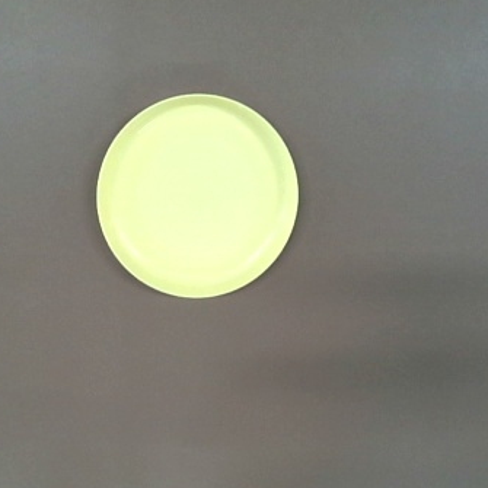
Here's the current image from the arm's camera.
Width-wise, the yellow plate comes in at 7.2 inches.
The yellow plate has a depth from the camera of 20.5 inches.
